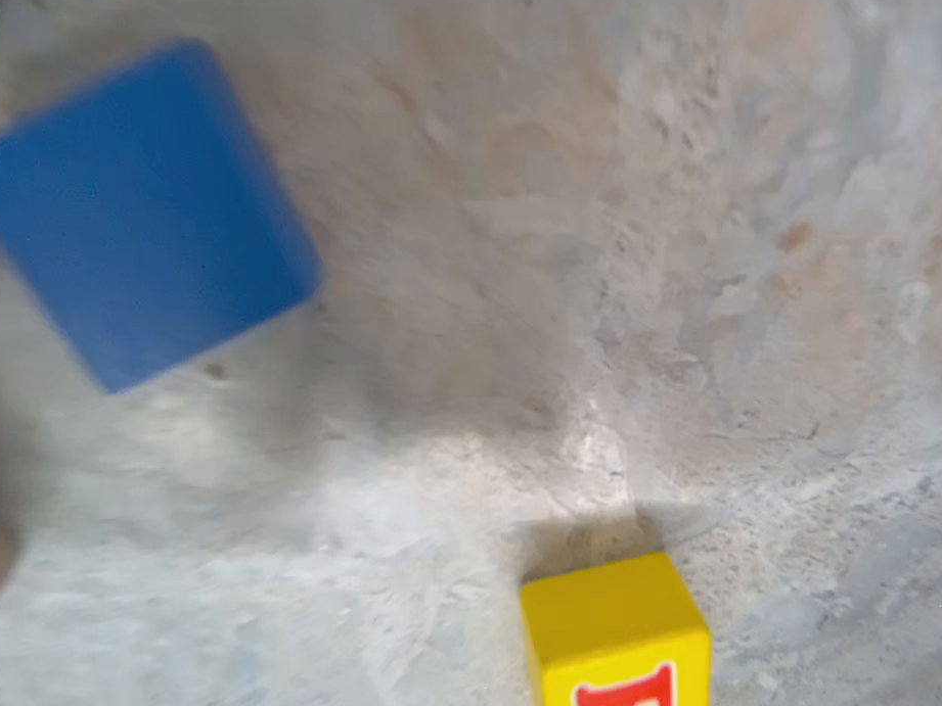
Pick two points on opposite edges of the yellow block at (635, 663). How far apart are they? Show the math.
True size ≈ 3.1 cm
Edges: (533, 687), (711, 646)
Size in the image = √((711 - 533)² + (687 - 646)²) = 183 px
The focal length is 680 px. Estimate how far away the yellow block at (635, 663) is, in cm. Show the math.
Depth = focal length · true size / size in the image = 680 · 3.1 / 183 = 11.5 cm
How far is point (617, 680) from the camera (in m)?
0.114
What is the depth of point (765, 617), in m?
0.138
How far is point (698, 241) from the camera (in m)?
0.104
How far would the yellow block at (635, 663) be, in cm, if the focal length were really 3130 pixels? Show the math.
Depth = focal length · true size / size in the image = 3130 · 3.1 / 183 = 53.0 cm
